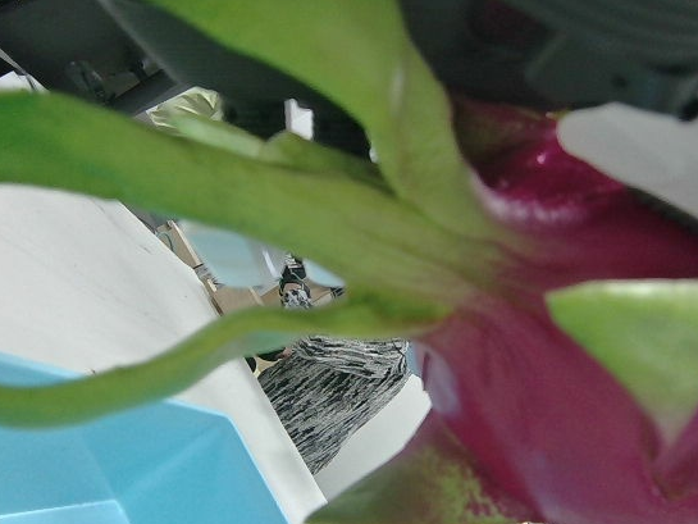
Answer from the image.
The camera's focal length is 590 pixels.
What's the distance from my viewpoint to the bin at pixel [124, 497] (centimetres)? 44.1
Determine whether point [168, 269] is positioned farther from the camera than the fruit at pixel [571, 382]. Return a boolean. True
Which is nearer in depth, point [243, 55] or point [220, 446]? point [243, 55]
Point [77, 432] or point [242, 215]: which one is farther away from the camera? point [77, 432]
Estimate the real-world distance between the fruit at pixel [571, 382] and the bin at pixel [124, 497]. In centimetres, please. 42.6
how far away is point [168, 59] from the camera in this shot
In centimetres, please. 9.4
